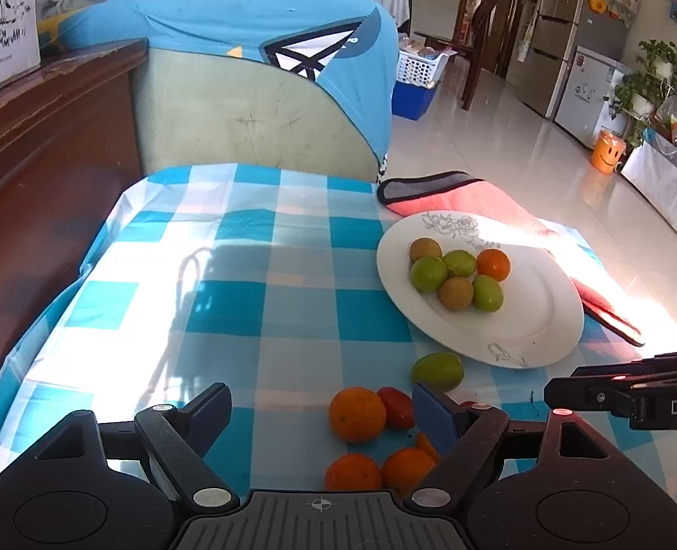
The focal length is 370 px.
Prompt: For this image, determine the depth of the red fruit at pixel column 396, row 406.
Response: 8.4 inches

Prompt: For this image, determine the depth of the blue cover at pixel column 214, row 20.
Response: 12.8 inches

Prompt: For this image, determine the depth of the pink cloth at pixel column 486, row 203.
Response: 16.3 inches

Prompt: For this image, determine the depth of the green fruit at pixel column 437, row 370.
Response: 9.1 inches

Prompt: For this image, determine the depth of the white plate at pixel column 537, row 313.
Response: 12.0 inches

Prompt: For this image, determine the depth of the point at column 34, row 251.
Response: 8.7 inches

